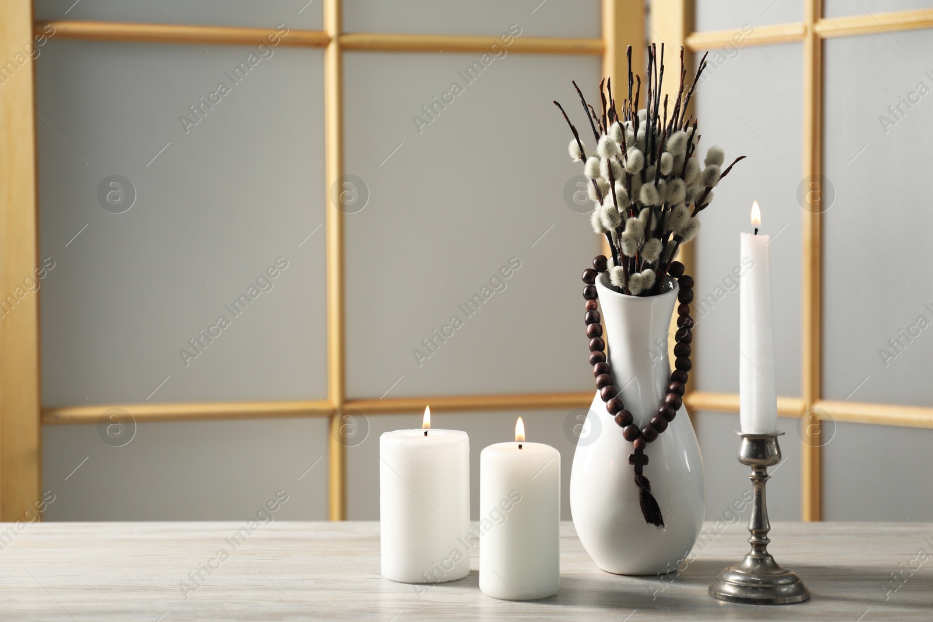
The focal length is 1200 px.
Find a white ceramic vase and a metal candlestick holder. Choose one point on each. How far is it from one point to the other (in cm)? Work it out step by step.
White ceramic vase: pixel (612, 452), depth ≈ 96.1 cm
Metal candlestick holder: pixel (760, 561), depth ≈ 90.9 cm
Difference across the image ≈ 13.1 cm
Depth difference = 96.1 - 90.9 = 5.2 cm
Total distance = √(difference across the image² + depth difference²) = √(13.1² + 5.2²) = 14.1 cm
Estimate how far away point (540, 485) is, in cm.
90.6
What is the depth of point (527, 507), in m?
0.908
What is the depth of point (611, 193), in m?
0.968
